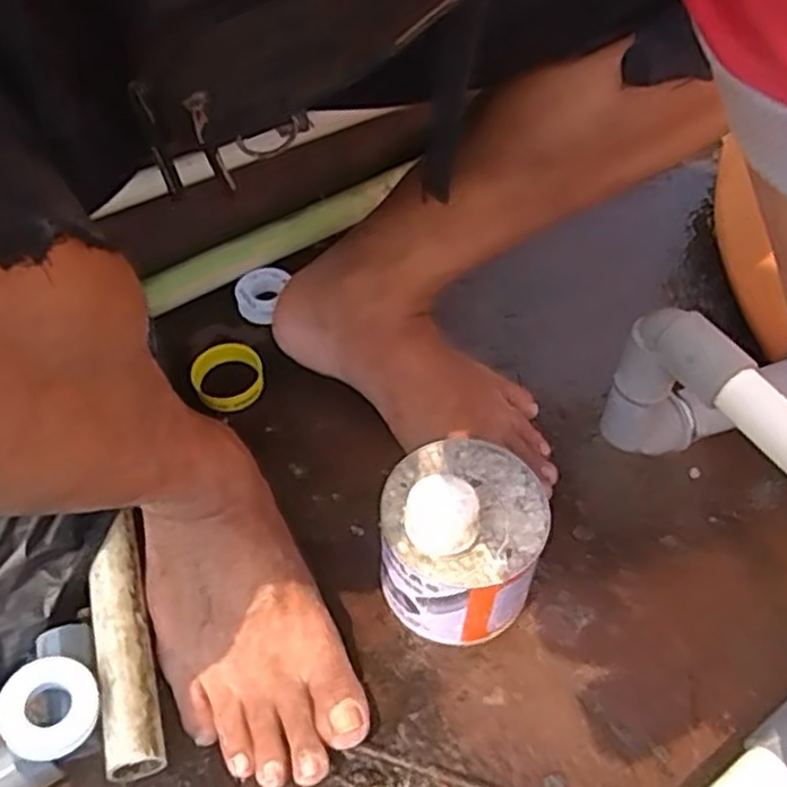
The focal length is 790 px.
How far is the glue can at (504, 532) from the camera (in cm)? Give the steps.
Edges: (463, 437), (463, 646)
True span ~ 13.1 cm
Span in pixels = 646 - 437 = 209 px
Depth = focal length * true span / span in pixels = 790 * 13.1 / 209 = 49.5 cm
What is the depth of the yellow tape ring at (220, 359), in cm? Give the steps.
Edges: (190, 378), (264, 378)
True span ~ 6.0 cm
Span in pixels = 264 - 190 = 74 px
Depth = focal length * true span / span in pixels = 790 * 6.0 / 74 = 64.1 cm
